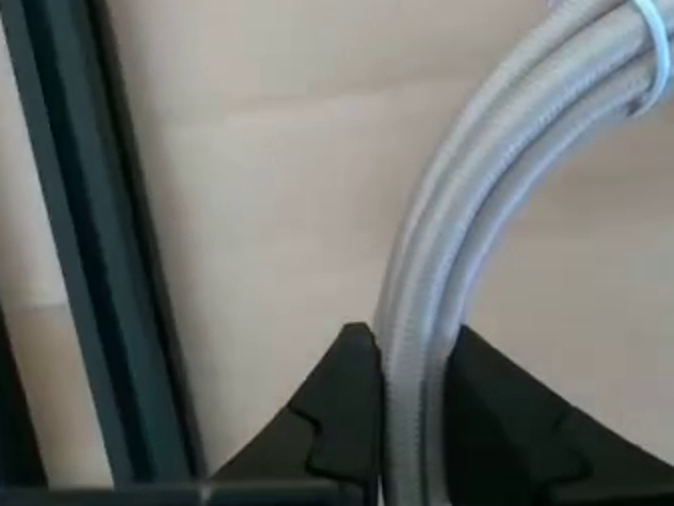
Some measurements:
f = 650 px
1. I'd like to know the distance between the surface at (395, 105) and the surface at (453, 177). Give it in millimetres. A rough figure will do.
104 millimeters
2. Compare the surface at (509, 105) with the surface at (159, 297): which one is closer to the camera?
the surface at (509, 105)
3. Give the 3D distance separating the surface at (269, 369) and the surface at (619, 181). Give it in millimetres. A rough figure will do.
119 millimeters
